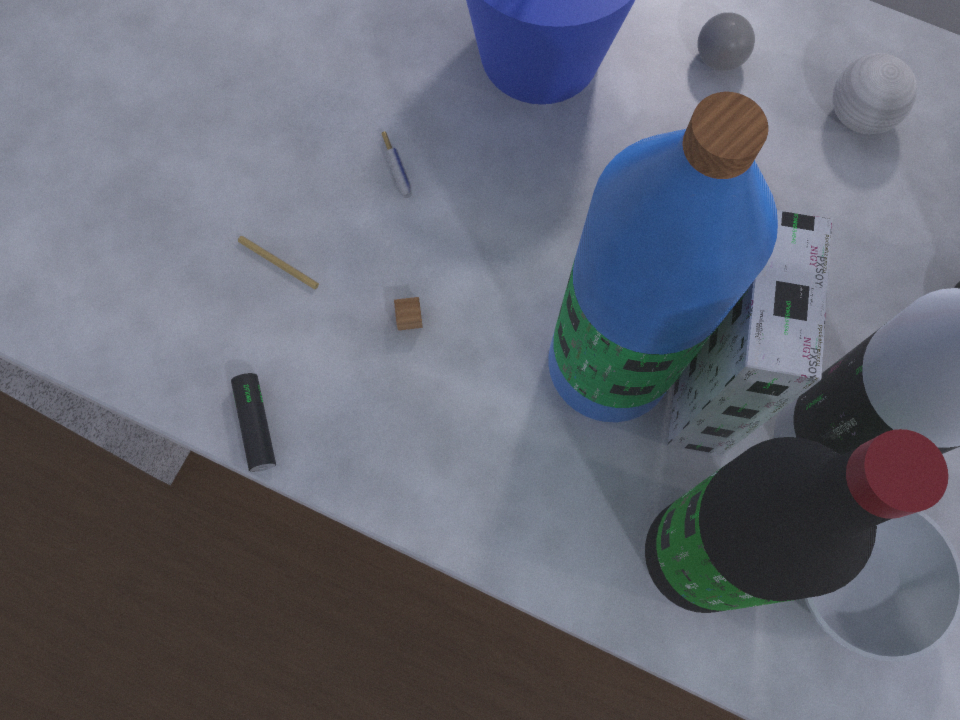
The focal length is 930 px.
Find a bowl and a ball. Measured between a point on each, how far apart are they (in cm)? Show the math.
Bowl: pixel (897, 594), depth ≈ 61.1 cm
Ball: pixel (874, 93), depth ≈ 66.9 cm
Difference across the image ≈ 34.5 cm
Depth difference = 66.9 - 61.1 = 5.8 cm
Straight-line distance = sqrt(difference across the image^2 + depth difference^2) = sqrt(34.5^2 + 5.8^2) = 35.0 cm
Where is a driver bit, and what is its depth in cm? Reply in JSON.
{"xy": [278, 262], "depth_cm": 67.3}
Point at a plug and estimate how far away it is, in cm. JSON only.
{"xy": [397, 168], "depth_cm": 69.1}
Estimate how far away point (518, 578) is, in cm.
61.4
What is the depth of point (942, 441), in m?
0.479
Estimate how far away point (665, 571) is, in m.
0.571
